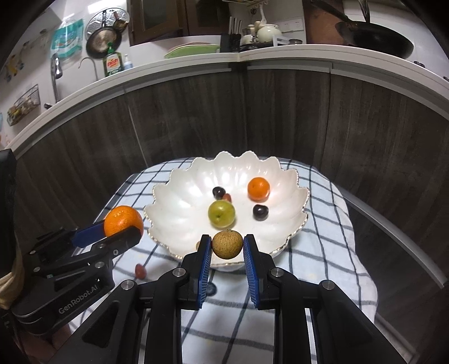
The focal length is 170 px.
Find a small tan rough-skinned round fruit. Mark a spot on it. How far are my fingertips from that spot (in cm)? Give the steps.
Where the fingertips would meet: at (228, 240), depth ~ 12.9 cm
Small tan rough-skinned round fruit: at (226, 242), depth ~ 11.6 cm
Forward = object depth - fingertip depth = 11.6 - 12.9 = -1.3 cm
Right of the fingertips ~ -0.1 cm
Down from the fingertips ~ -0.3 cm
Straight-line distance = sqrt(forward**2 + right**2 + down**2) = sqrt((-1.3)**2 + (-0.1)**2 + (-0.3)**2) = 1.3 cm
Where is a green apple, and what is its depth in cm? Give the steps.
Position in the image: (222, 211)
Opposite edges: (209, 219), (234, 207)
Span in the image = sqrt((234 - 209)**2 + (219 - 207)**2) = 28 px
Physical span ~ 4.6 cm
Depth = focal length * physical span / span in the image = 170 * 4.6 / 28 = 27.9 cm
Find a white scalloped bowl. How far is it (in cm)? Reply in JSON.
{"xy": [176, 215], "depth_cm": 33.2}
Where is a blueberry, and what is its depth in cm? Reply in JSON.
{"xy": [259, 210], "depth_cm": 30.0}
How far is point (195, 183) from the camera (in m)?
0.39
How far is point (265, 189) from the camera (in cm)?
32.8
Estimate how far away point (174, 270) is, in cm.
7.8
